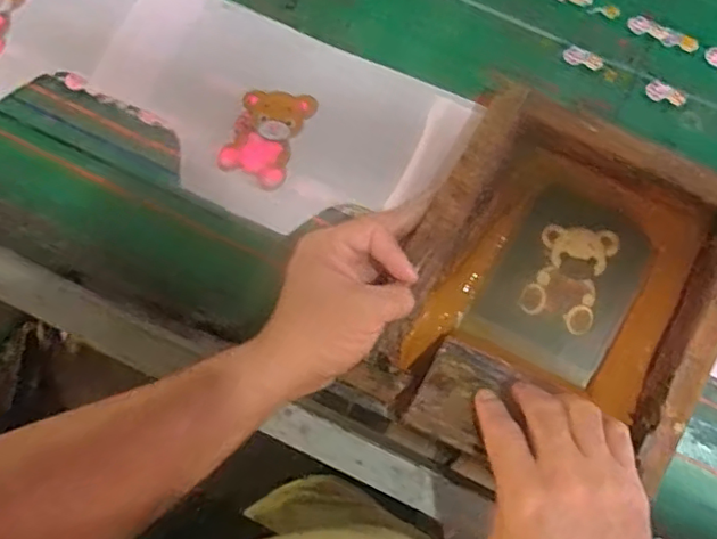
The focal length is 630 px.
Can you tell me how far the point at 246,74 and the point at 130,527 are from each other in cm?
35.7

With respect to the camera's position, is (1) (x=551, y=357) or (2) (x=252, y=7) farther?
(2) (x=252, y=7)

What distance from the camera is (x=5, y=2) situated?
0.640 meters

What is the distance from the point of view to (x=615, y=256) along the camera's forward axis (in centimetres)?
48.3

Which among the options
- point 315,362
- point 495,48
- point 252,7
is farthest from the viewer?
point 252,7

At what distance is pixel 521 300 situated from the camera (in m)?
0.493

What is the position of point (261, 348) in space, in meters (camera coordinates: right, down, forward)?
(-0.060, 0.051, 0.441)

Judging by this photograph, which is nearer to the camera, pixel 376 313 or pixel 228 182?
pixel 376 313

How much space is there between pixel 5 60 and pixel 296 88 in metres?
0.259

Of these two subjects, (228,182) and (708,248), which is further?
(228,182)

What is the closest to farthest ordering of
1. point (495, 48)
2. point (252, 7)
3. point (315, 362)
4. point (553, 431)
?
point (553, 431) < point (315, 362) < point (495, 48) < point (252, 7)

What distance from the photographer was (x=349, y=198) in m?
0.542

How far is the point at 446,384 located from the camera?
43.9cm

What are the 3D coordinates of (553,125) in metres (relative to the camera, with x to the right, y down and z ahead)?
(0.154, -0.113, 0.478)

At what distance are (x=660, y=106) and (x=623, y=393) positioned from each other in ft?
0.798

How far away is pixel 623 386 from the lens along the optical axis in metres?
0.455

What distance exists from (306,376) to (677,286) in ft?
0.950

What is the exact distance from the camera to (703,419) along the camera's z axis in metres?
0.452

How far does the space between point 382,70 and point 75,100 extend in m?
0.271

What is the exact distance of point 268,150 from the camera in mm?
559

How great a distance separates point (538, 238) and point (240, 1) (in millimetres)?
340

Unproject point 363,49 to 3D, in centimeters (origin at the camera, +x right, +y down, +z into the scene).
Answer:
(0.8, -19.3, 56.2)

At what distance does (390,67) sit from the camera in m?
0.537
